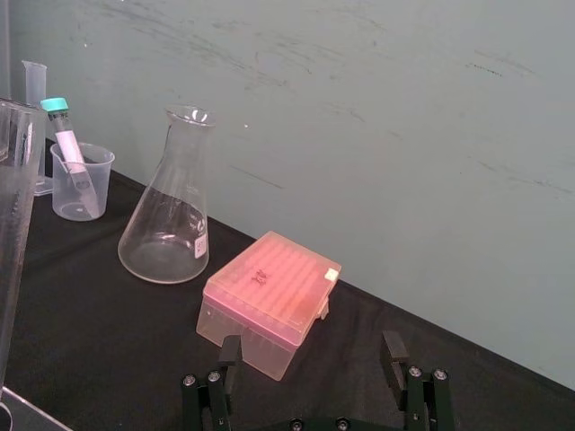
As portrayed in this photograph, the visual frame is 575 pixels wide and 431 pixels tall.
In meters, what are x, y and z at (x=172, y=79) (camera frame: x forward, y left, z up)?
(0.719, 0.237, 0.286)

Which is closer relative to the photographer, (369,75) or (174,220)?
(174,220)

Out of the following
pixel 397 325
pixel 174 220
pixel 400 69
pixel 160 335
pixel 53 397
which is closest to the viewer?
pixel 53 397

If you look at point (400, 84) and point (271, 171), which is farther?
point (271, 171)

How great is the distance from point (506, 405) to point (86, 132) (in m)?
0.947

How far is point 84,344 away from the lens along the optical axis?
256 mm

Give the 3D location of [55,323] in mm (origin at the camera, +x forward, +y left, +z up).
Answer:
(263, 175, -78)

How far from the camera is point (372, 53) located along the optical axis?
57.5 cm

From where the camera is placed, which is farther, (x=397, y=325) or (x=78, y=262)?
(x=397, y=325)

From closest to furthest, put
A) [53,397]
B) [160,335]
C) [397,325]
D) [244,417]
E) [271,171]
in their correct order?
[53,397], [244,417], [160,335], [397,325], [271,171]

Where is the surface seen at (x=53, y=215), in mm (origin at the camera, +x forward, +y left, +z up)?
(368, 247, 4)

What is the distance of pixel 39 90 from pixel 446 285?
68.2cm

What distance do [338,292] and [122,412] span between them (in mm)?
248

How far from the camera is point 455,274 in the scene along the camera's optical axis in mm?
653

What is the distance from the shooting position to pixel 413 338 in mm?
385

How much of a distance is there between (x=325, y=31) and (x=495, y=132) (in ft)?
1.050

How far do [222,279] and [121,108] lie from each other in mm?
672

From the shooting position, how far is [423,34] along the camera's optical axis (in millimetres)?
542

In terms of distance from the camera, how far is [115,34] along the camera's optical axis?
734mm

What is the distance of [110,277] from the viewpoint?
319 millimetres

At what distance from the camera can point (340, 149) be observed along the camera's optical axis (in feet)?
2.116

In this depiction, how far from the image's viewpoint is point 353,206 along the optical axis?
67.3cm

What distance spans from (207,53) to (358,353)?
1.979ft
